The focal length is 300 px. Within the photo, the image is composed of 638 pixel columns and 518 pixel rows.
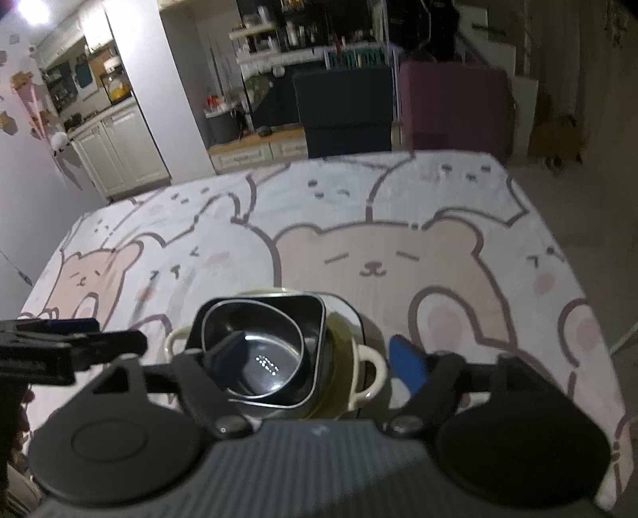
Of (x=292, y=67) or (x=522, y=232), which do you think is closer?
(x=522, y=232)

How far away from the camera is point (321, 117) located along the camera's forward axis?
3.482ft

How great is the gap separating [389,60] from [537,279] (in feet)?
5.770

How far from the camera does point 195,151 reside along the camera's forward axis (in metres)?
2.059

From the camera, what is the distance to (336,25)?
1508mm

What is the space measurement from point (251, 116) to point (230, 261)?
1913mm

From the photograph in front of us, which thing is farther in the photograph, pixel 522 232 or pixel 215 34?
pixel 215 34

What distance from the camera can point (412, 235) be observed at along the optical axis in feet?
1.443

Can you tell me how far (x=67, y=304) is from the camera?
1.559 feet

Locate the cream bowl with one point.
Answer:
(371, 367)

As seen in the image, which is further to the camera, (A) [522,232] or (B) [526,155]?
(B) [526,155]

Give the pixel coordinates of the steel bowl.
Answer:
(267, 359)

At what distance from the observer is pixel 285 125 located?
6.492ft

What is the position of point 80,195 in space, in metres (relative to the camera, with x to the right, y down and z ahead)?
(-1.125, -0.361, 1.008)

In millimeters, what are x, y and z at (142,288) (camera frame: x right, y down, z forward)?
(-320, 27, 462)

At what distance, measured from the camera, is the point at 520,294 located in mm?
338

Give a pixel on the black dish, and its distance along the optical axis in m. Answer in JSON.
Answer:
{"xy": [311, 319], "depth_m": 0.289}

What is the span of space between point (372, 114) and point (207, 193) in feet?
2.423

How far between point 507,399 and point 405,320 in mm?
294

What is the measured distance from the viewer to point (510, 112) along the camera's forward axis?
4.872 ft
